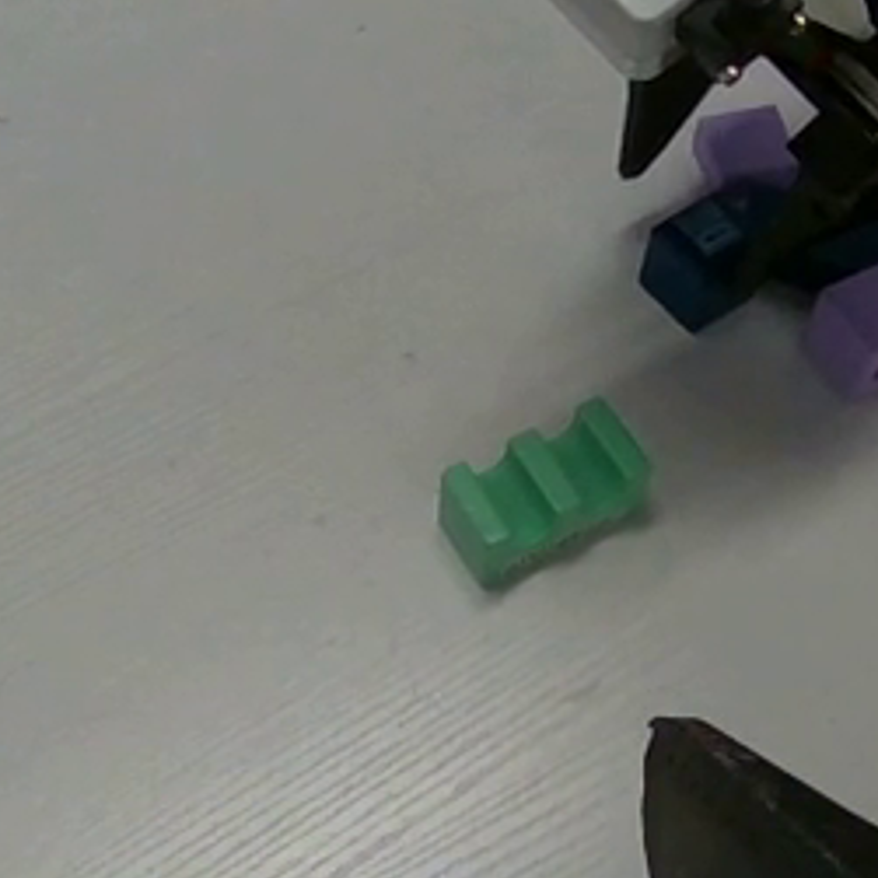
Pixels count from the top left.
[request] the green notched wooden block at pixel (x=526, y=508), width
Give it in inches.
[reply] Somewhere near 1.5 inches.
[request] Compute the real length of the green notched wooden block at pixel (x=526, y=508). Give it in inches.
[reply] I'd put the green notched wooden block at pixel (x=526, y=508) at 2.5 inches.
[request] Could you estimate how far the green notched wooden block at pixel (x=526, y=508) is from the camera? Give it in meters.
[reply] Roughly 0.427 meters.
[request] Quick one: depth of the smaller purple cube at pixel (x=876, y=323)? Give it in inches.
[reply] Estimated at 17.2 inches.
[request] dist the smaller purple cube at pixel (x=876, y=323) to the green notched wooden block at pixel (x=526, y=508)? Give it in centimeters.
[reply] The distance is about 13.0 centimeters.
